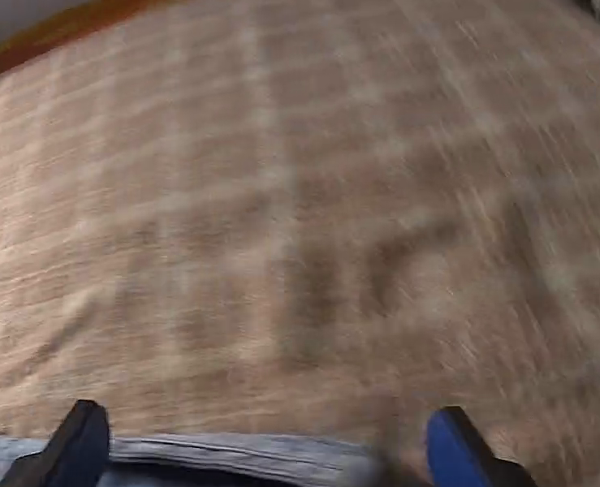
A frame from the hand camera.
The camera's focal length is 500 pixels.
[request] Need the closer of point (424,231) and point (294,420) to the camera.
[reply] point (294,420)
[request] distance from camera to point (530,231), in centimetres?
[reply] about 18.0 cm
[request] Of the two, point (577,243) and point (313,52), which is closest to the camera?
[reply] point (577,243)
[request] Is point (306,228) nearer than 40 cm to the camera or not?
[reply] yes
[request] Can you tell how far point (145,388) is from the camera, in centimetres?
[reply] about 17.3 cm
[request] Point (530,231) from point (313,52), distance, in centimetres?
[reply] about 15.4 cm
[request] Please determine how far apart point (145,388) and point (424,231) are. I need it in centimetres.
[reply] about 12.0 cm
